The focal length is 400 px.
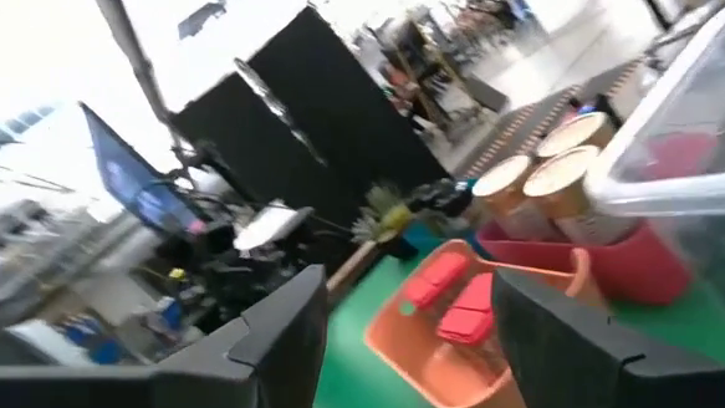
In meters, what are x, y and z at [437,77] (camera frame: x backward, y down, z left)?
(-4.184, -1.310, -0.776)

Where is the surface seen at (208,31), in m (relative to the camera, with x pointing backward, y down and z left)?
(-3.615, -1.533, 1.372)

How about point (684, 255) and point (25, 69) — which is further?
point (25, 69)

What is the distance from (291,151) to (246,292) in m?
1.551

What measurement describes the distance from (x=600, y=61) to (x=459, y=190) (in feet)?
12.510

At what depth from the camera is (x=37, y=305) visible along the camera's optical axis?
386.4 centimetres

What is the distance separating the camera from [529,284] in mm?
90

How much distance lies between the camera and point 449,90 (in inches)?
168.62

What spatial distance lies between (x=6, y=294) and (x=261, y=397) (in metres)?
5.087

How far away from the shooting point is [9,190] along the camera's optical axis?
377.5 centimetres

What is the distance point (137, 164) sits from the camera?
106.5 centimetres

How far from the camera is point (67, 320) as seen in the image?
3.847 meters

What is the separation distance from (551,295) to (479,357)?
0.262 metres

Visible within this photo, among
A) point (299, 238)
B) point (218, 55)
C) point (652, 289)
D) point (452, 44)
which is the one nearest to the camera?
point (652, 289)

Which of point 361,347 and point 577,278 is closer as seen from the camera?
point 577,278

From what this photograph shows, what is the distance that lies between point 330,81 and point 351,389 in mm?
1837

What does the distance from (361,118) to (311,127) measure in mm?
266

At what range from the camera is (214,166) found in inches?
62.65

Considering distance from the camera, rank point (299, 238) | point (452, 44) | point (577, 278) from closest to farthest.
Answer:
1. point (577, 278)
2. point (299, 238)
3. point (452, 44)

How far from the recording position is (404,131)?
2187 mm

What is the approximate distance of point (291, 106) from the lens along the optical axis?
2091mm

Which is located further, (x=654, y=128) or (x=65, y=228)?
(x=65, y=228)

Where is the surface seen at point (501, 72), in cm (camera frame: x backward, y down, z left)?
(-425.1, -139.0, -147.8)
